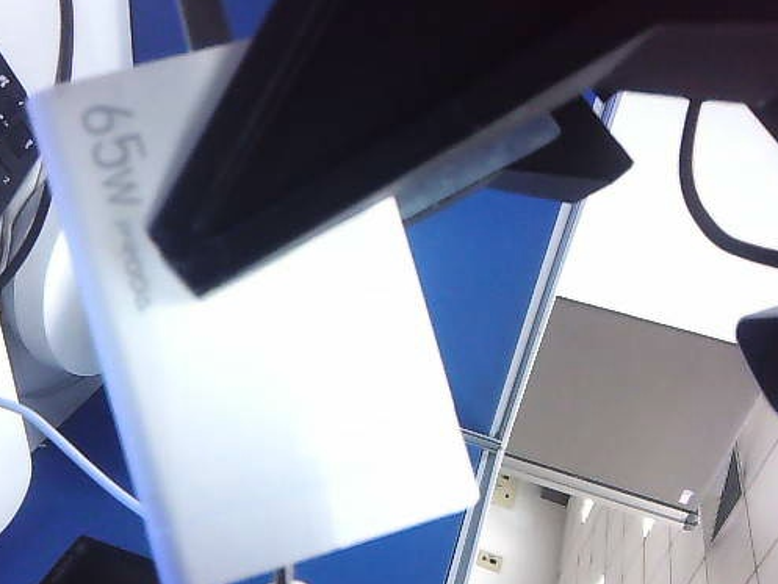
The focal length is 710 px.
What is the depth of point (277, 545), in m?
0.096
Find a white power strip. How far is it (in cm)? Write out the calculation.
Location: (282, 406)
Edges: (97, 348), (412, 260)
Span in the image = √((412 − 97)² + (348 − 260)²) = 327 px
Physical span ≈ 4.5 cm
Distance from the camera = focal length × physical span / span in the image = 710 × 4.5 / 327 = 9.8 cm
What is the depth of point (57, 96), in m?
0.096
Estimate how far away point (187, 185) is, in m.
0.090
